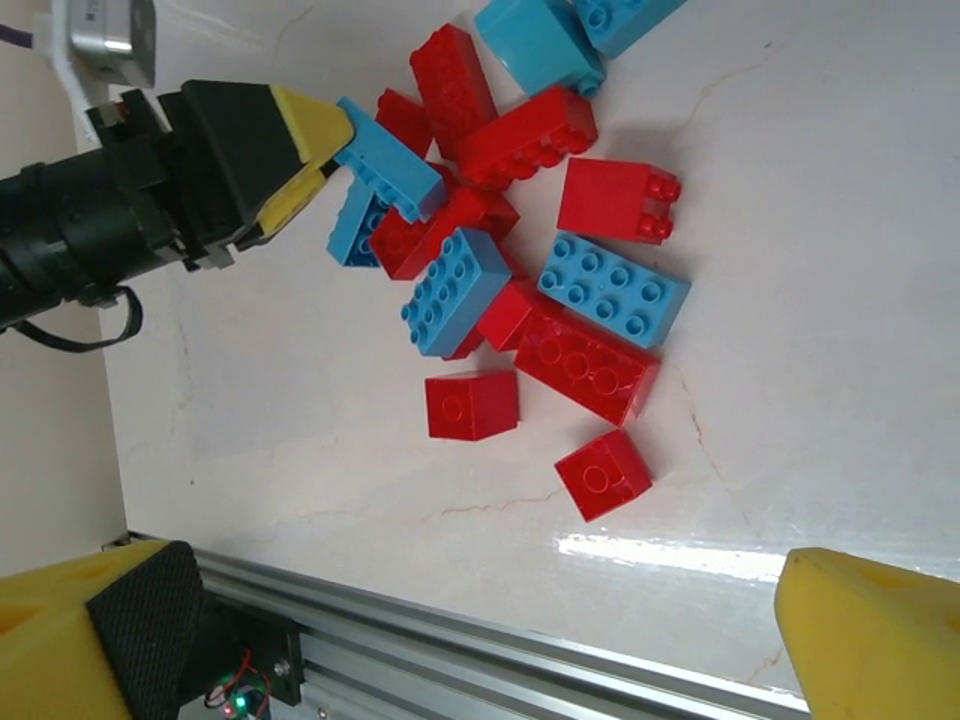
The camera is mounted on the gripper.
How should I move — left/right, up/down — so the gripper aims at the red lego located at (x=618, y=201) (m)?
0.056 m to the right and 0.021 m up.
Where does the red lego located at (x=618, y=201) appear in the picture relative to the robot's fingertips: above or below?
Above.
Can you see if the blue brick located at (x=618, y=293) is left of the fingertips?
Nope.
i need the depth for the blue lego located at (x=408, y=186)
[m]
Around 0.297 m.
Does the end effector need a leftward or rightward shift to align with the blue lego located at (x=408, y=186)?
Left.
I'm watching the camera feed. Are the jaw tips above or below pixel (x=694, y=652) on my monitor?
Above.
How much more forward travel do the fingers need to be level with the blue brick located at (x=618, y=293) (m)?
Around 0.181 m.
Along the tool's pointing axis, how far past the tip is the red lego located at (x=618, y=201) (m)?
Around 0.182 m.
